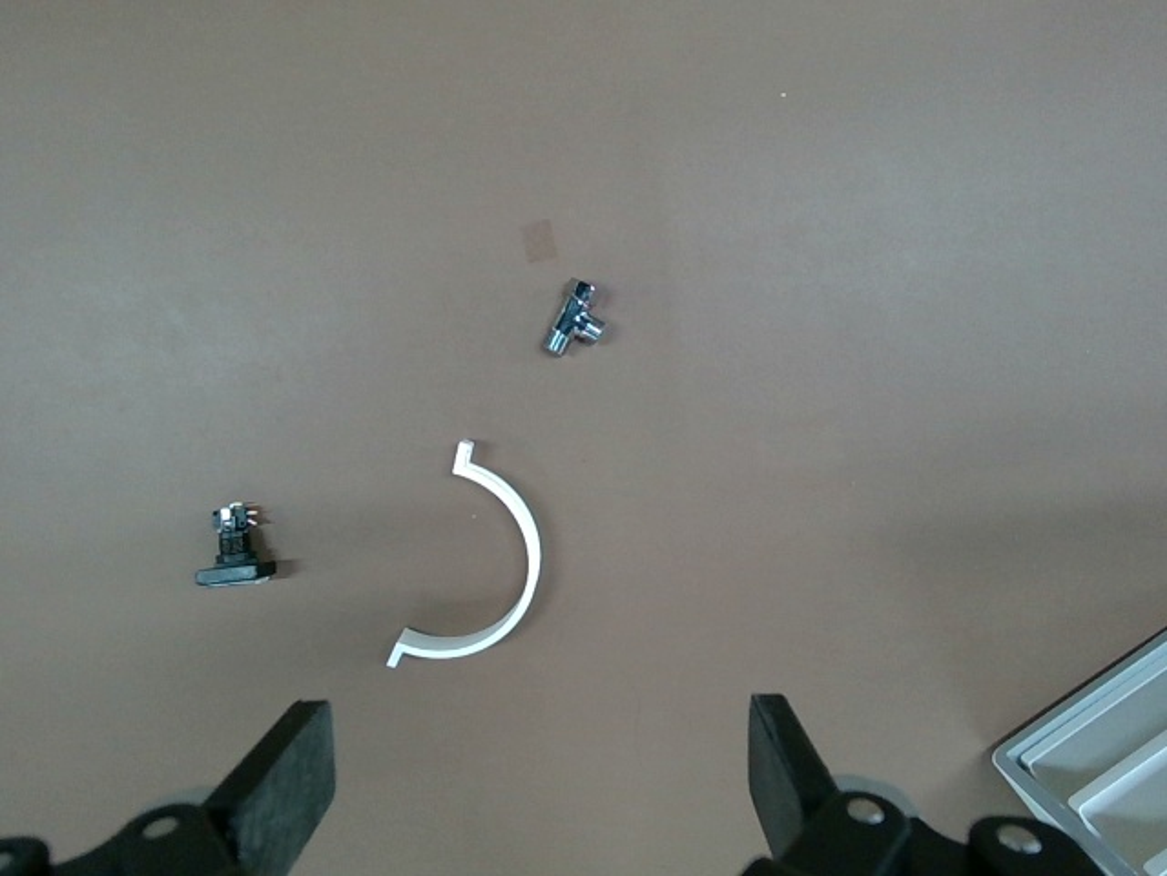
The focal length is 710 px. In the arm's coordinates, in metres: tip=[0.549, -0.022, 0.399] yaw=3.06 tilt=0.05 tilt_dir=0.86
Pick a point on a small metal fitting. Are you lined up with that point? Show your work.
Small metal fitting: at (573, 323)
Where the gripper would land: (590, 459)
Gap right in the image ≈ -0.011 m
Gap up in the image ≈ 0.107 m
Image right, in the arm's axes = (cos(yaw), sin(yaw)) = (cos(3.06), sin(3.06)) = (-0.997, 0.082)
Image up, in the arm's axes = (-sin(yaw), cos(yaw)) = (-0.082, -0.997)
Move = gap right · image right + gap up · image up = -0.011 · (-0.997, 0.082) + 0.107 · (-0.082, -0.997) = (0.002, -0.108) m
Goal = tip + move = (0.549, -0.022) + (0.002, -0.108) = (0.551, -0.130) m
Length of the move = √(0.002² + (-0.108)²) = 0.108 m
Lined up (within 0.02 m)? 0.108 ≥ 0.02, so no
